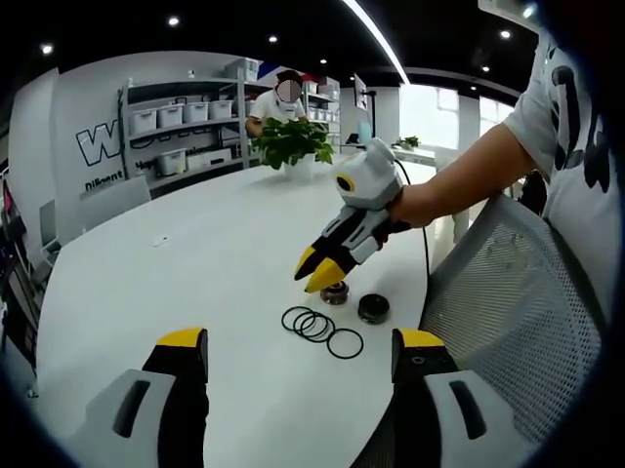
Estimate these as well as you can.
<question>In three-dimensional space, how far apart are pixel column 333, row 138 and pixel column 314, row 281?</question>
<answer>~184.1 inches</answer>
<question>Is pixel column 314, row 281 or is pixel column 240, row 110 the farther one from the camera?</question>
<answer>pixel column 240, row 110</answer>
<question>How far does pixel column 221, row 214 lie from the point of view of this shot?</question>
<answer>~23.9 inches</answer>
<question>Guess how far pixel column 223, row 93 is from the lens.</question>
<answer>~90.6 inches</answer>
